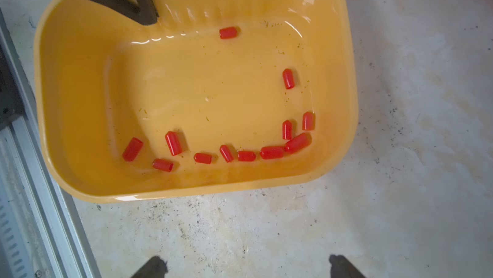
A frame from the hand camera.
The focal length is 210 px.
How far ahead of your fingertips is the red screw protection sleeves, counting only the way the gripper faces, in cm? Reply in plain English. The approach depth from the fingertips to the red screw protection sleeves is about 12.6 cm.
